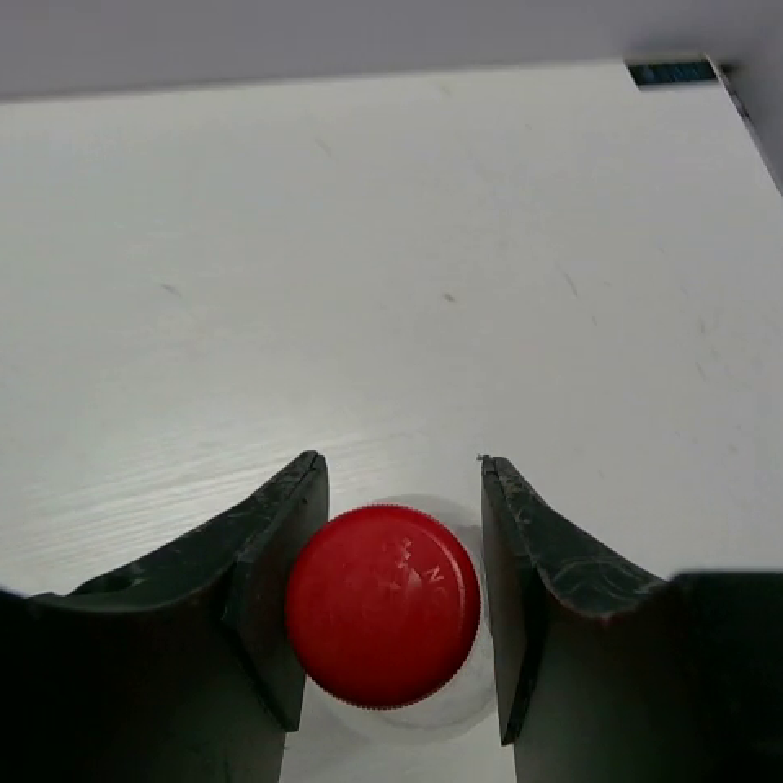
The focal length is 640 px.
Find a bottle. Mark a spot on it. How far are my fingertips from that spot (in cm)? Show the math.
Where the fingertips would meet: pixel (405, 469), depth ≈ 14.9 cm
Bottle: pixel (384, 599), depth ≈ 10.5 cm
Ahead = object depth - fingertip depth = 10.5 - 14.9 = -4.4 cm
Right of the fingertips ≈ -0.2 cm
Down from the fingertips ≈ 1.6 cm
Distance = √(ahead² + right² + down²) = √((-4.4)² + (-0.2)² + 1.6²) = 4.7 cm
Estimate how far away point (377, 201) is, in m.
0.51
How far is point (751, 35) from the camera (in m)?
0.67
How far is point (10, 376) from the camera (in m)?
0.40
